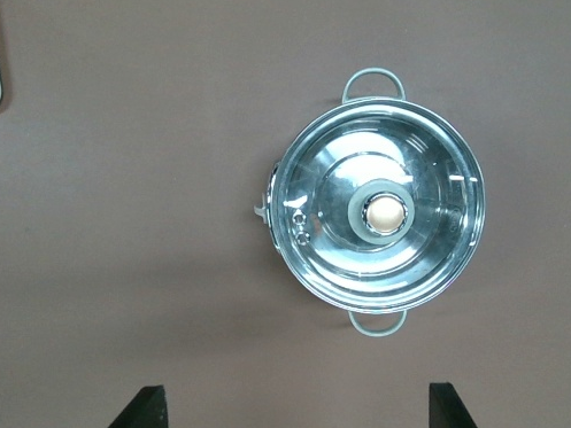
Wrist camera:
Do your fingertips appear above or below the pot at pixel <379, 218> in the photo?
In the photo, the fingertips are below the pot at pixel <379, 218>.
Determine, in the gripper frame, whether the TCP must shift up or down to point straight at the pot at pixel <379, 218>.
You'd move up.
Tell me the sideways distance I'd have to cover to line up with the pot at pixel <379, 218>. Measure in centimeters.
Something like 6.5 centimeters right.
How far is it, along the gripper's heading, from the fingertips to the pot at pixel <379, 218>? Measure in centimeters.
Roughly 28.8 centimeters ahead of the tips.
